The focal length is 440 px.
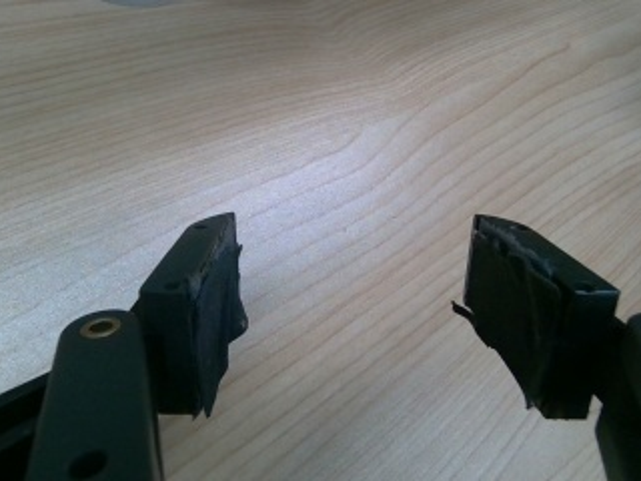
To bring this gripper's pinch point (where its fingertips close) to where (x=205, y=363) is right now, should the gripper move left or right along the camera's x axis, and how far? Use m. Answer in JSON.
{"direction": "left", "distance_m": 0.027}

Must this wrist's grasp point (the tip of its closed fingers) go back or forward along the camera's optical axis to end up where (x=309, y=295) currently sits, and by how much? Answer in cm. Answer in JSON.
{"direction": "forward", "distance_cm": 2.7}

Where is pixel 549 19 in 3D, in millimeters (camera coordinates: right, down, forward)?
(127, -123, 243)

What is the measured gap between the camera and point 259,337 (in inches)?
5.08

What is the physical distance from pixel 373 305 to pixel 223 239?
72mm

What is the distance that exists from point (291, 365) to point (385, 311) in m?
0.04

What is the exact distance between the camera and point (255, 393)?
0.405 ft

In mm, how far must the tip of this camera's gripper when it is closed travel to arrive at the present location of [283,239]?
36

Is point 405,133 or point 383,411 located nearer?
point 383,411

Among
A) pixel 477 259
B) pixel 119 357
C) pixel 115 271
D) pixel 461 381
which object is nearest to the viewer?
pixel 119 357

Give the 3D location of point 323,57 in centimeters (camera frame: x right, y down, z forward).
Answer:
(0.1, -7.4, 17.5)

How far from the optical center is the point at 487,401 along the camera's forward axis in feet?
0.49

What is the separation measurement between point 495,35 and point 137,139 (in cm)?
18.3

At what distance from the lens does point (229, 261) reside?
0.09 meters

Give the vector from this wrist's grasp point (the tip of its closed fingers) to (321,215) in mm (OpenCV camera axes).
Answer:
(-7, -11, 38)

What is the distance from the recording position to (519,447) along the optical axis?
147 mm

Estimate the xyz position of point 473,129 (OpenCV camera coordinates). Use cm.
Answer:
(6.7, -4.9, 19.1)

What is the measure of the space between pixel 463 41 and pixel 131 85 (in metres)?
0.15

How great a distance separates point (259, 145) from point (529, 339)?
106mm

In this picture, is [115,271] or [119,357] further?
[115,271]

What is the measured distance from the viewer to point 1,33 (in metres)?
0.13

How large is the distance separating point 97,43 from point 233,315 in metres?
0.11

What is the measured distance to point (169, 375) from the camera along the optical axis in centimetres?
7.1

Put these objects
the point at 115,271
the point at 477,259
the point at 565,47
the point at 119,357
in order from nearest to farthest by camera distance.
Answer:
the point at 119,357, the point at 477,259, the point at 115,271, the point at 565,47

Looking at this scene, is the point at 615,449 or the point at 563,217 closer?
the point at 615,449

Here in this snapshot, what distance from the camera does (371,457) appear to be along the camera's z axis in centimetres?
12.9

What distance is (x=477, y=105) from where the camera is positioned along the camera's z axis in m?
0.20
